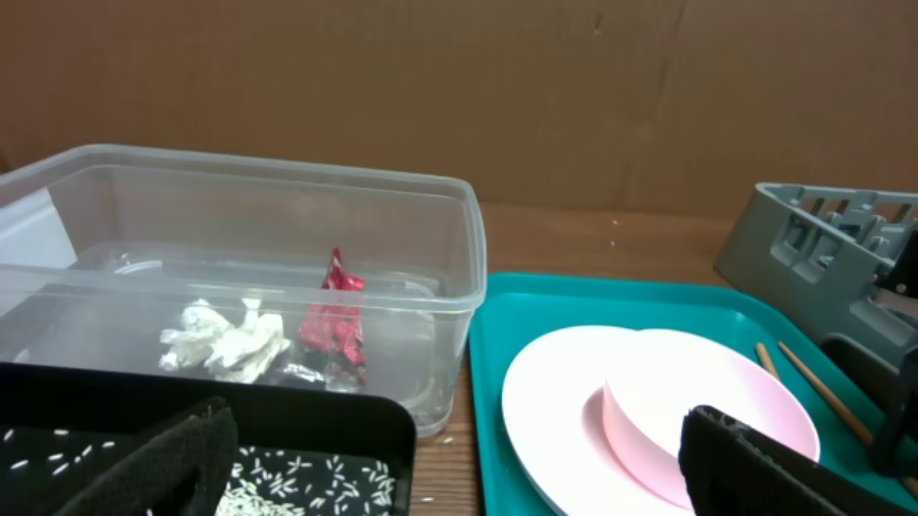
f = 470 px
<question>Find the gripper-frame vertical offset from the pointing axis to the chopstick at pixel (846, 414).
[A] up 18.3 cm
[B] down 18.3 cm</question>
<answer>B</answer>
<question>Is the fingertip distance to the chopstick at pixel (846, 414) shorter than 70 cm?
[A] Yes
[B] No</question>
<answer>A</answer>
